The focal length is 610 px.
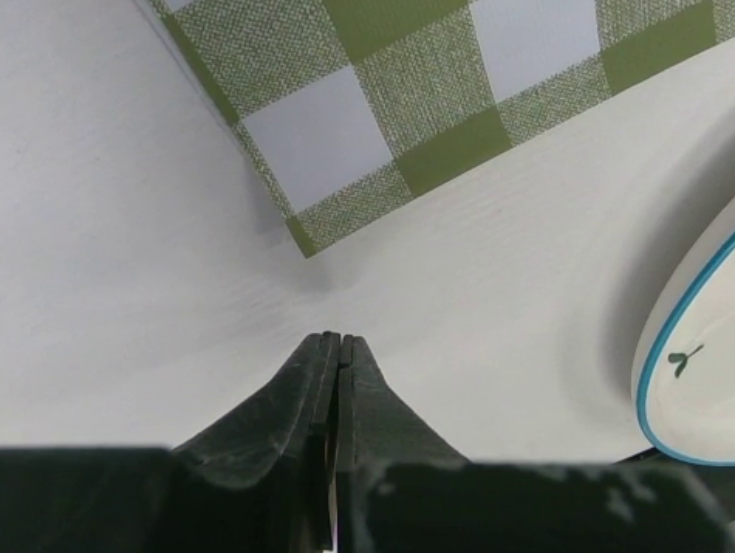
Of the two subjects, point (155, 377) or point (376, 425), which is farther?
point (155, 377)

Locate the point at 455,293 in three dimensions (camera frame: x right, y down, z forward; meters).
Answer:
(0.025, 0.005, 0.171)

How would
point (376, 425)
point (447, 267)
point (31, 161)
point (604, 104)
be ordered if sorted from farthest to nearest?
1. point (447, 267)
2. point (604, 104)
3. point (31, 161)
4. point (376, 425)

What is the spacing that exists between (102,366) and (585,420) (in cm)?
17.9

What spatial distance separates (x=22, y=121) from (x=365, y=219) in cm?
7.4

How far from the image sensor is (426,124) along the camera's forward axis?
131 millimetres

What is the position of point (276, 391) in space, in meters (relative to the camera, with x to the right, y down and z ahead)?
(-0.015, 0.019, 0.102)

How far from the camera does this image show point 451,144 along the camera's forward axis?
0.136 m

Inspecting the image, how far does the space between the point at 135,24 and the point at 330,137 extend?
0.043 meters

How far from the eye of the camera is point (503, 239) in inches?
6.30

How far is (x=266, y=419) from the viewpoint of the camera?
0.293 ft

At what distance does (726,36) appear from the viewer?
132 millimetres

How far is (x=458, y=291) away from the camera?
6.71 inches

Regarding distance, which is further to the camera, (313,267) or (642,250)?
(642,250)

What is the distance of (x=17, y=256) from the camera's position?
0.130 metres

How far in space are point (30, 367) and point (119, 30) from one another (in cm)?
9.4

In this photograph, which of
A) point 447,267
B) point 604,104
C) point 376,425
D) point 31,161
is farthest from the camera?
point 447,267

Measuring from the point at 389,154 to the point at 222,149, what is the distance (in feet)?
0.118

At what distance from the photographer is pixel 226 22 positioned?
10.7 cm

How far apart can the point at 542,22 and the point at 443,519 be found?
0.114 metres

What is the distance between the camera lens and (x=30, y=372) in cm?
15.5

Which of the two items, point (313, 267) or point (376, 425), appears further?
point (313, 267)

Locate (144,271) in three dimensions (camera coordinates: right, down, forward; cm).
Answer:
(-5.2, -0.1, 14.1)
